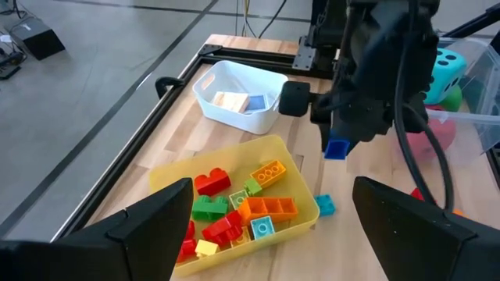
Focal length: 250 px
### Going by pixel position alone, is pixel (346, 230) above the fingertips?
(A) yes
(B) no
(B)

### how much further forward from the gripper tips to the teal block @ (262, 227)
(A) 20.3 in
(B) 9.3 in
(B)

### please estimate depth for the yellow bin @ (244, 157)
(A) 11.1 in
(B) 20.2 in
(B)

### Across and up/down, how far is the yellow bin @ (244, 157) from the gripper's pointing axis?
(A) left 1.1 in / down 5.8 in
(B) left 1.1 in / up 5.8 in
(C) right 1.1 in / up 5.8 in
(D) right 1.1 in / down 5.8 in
(A)

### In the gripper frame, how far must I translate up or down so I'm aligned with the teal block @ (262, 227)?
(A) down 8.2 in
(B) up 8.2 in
(A)

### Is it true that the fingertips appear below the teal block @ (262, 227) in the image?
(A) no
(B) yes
(A)

